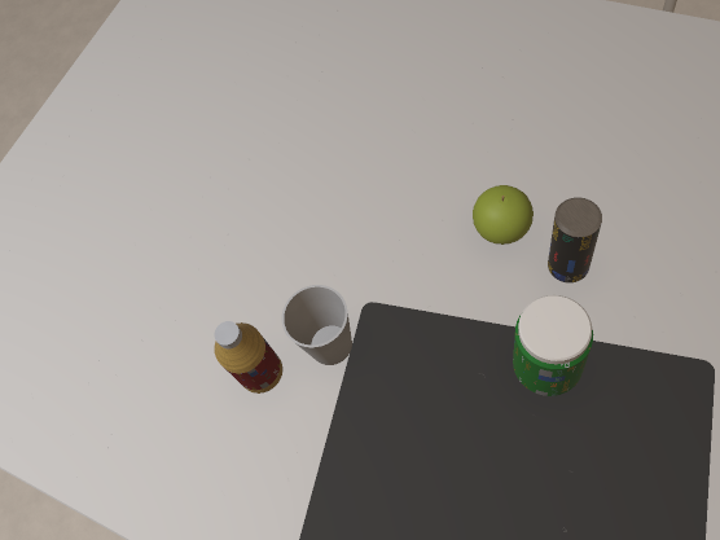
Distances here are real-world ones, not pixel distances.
So how far is point (x=241, y=152) from point (x=714, y=304)? Tell me briefly. -> 27.8 inches
what's the real distance the can at (x=574, y=238) to the cup at (x=319, y=324)
Answer in a sentence. -> They're about 13.5 inches apart.
dist the bottle at (x=247, y=356) to point (x=702, y=329)? Tell me briefly. -> About 21.9 inches apart.
Is distance camera to the jar at (x=552, y=345) smaller than 44 inches? -> yes
Find the depth of the bottle at (x=247, y=356). Tell me briefly. -> 33.9 inches, roughly.
depth from camera for point (x=308, y=288)
Tell me briefly. -> Roughly 35.2 inches.
Less than 70 inches from the camera: is that where point (x=702, y=329) is? -> yes
